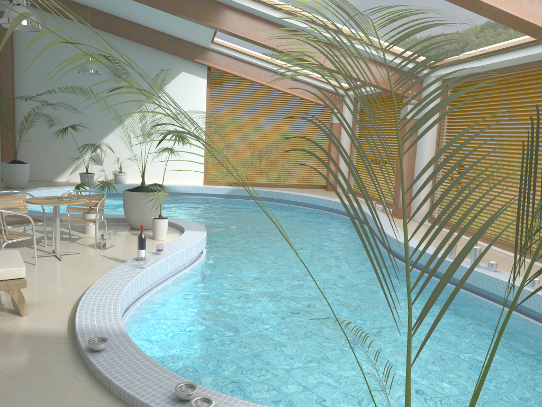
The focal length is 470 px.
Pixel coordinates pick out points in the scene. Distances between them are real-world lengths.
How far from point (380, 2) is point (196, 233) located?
15.5 meters

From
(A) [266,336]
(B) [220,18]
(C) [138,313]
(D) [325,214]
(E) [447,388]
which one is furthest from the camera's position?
(D) [325,214]

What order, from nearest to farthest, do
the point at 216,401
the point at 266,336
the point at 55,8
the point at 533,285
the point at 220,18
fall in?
the point at 216,401 → the point at 266,336 → the point at 533,285 → the point at 220,18 → the point at 55,8

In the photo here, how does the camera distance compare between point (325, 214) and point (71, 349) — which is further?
point (325, 214)

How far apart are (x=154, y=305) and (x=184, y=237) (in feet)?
6.50

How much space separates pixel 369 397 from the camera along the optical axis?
139 inches

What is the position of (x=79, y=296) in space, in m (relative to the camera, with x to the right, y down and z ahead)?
(-1.87, 0.91, 4.59)

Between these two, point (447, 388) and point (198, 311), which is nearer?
point (447, 388)

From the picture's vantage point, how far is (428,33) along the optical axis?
59.6ft

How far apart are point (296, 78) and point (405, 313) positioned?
34.1 feet

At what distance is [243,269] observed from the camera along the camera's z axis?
22.1 ft

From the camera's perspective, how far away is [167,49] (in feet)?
44.8

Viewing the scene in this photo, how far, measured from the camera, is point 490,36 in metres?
16.4

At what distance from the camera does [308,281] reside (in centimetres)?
633

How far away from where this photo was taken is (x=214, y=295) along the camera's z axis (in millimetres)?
5569

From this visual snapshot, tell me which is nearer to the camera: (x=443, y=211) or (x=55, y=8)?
(x=443, y=211)

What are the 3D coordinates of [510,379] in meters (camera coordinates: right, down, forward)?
(2.00, 1.47, 3.93)

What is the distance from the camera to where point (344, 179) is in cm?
112

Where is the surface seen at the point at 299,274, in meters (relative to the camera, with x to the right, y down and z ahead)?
(0.41, 1.01, 6.63)

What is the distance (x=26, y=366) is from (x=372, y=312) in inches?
138

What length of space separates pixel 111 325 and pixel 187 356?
0.70 m

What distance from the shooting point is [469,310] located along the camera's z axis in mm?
5552

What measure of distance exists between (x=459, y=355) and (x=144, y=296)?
11.1 feet
